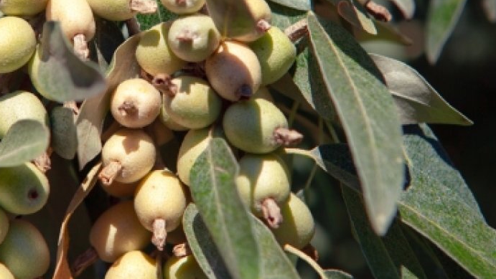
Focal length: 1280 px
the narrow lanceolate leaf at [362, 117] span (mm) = 44
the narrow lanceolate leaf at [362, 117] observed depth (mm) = 255
